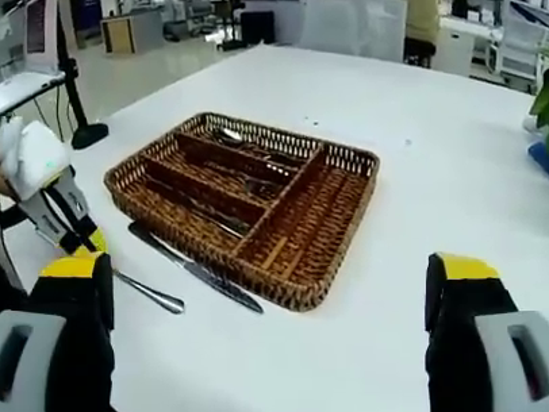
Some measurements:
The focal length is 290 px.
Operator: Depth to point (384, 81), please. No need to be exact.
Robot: About 77 cm from the camera.
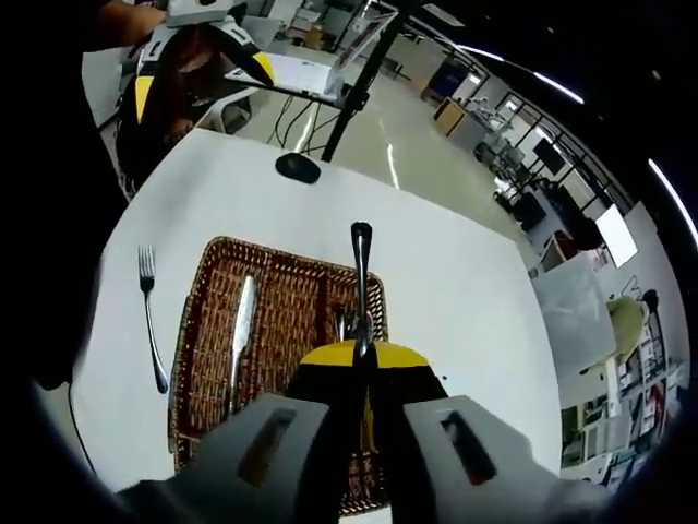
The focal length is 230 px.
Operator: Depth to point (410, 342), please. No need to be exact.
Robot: About 36 cm from the camera.
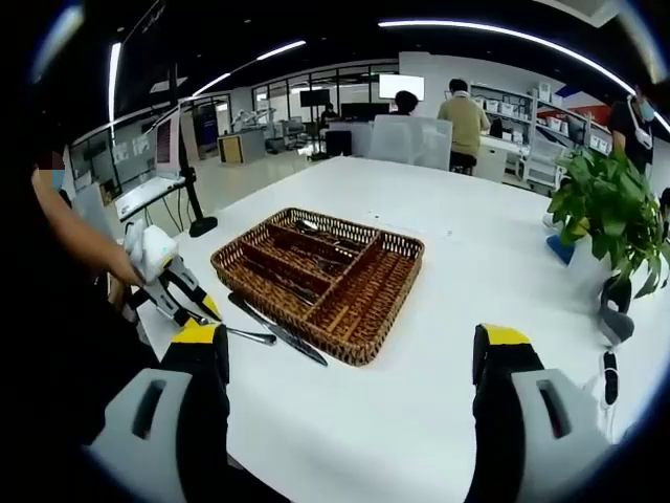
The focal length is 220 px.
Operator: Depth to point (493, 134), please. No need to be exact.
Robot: About 387 cm from the camera.
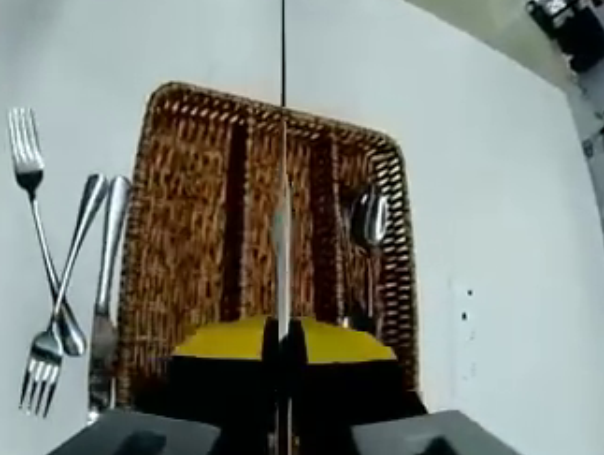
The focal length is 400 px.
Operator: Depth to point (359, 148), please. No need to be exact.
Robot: About 41 cm from the camera.
